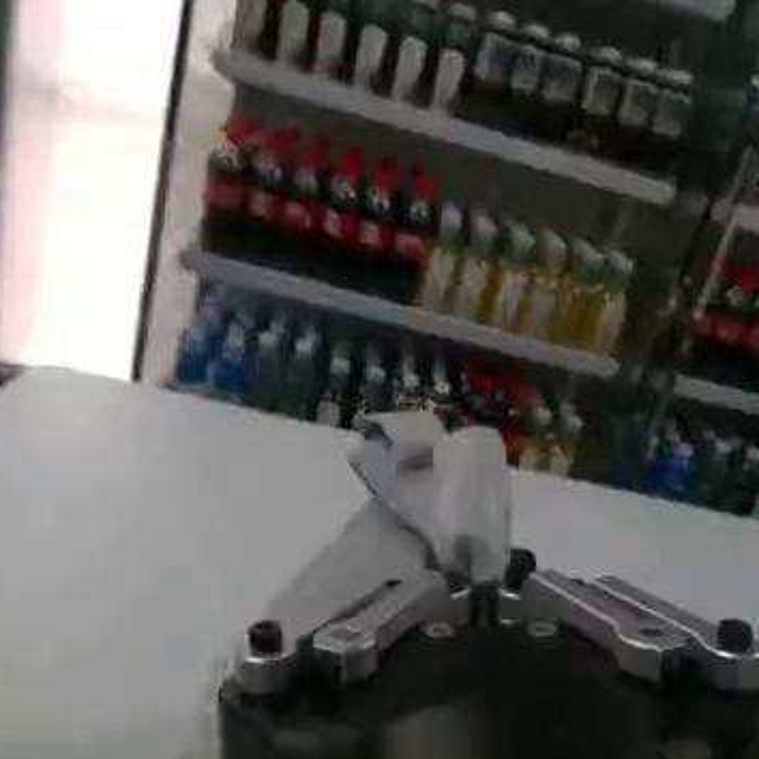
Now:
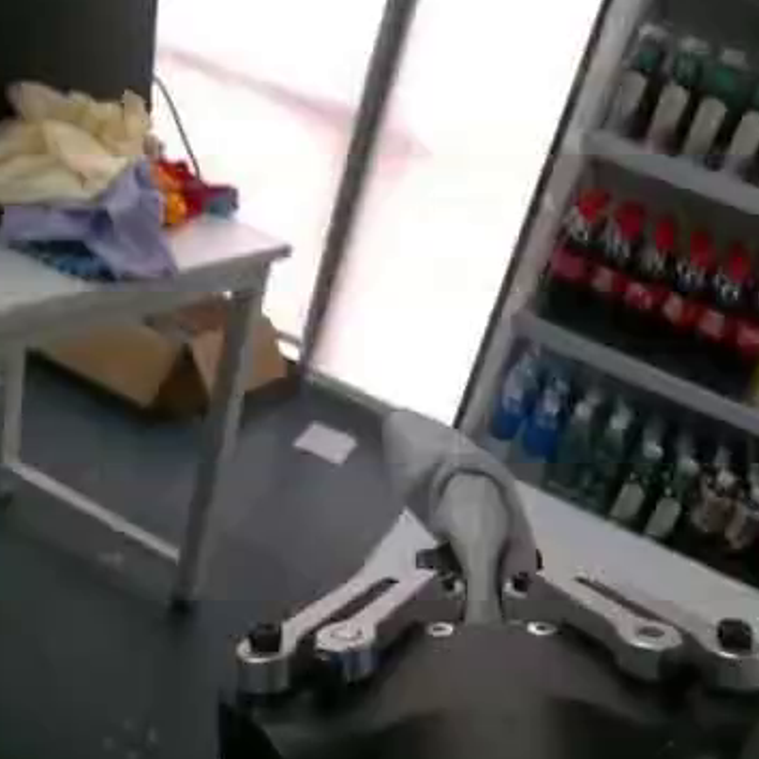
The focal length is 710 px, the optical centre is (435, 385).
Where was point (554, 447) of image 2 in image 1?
[245, 380]
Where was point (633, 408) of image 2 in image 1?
[318, 329]
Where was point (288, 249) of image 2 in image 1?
out of view
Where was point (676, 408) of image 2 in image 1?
[353, 321]
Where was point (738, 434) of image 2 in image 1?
[414, 336]
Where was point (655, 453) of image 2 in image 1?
[341, 368]
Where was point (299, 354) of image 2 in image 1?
out of view
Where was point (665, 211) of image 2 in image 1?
[312, 131]
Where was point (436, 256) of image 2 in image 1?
[103, 211]
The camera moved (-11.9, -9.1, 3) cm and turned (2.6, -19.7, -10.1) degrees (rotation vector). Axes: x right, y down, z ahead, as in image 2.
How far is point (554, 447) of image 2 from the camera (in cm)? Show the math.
Same point in image 1: (245, 380)
Lens distortion: small
With the camera's turn undone = (245, 380) rotated by (-2.6, 19.7, 10.1) degrees = (493, 401)
Disparity in x = 493 - 554 = -61 px
Pixels from centre = 493 - 435 = 58 px
Depth = (focal length * move right - pixels from centre * move ahead) / disparity = (710 * (-11.9) - 58 * 3) / (-61) = (-8449 - 174) / (-61) = -8623 / (-61) = 141.4 cm
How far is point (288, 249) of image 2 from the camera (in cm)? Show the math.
Same point in image 1: out of view, so can't triangulate
Estimated depth ~ 110.3 cm
